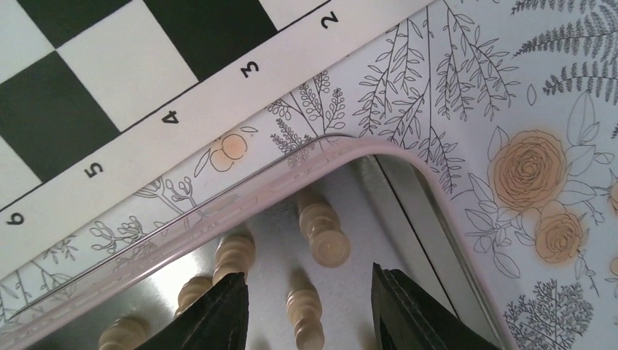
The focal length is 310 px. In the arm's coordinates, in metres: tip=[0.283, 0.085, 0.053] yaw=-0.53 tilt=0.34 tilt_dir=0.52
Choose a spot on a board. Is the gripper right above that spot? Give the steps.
Board: at (135, 76)
Going straight down, the gripper lands at: (301, 241)
Gap right in the image ≈ -0.063 m
Gap up in the image ≈ 0.070 m
Image right, in the arm's axes = (cos(yaw), sin(yaw)) = (cos(-0.53), sin(-0.53)) = (0.863, -0.506)
Image up, in the arm's axes = (-sin(yaw), cos(yaw)) = (0.506, 0.863)
Move = gap right * image right + gap up * image up = -0.063 * (0.863, -0.506) + 0.070 * (0.506, 0.863) = (-0.019, 0.092) m
Goal = tip + move = (0.283, 0.085) + (-0.019, 0.092) = (0.264, 0.177) m
Length of the move = sqrt((-0.019)^2 + 0.092^2) = 0.094 m
Lined up (within 0.02 m)? 0.094 >= 0.02, so no
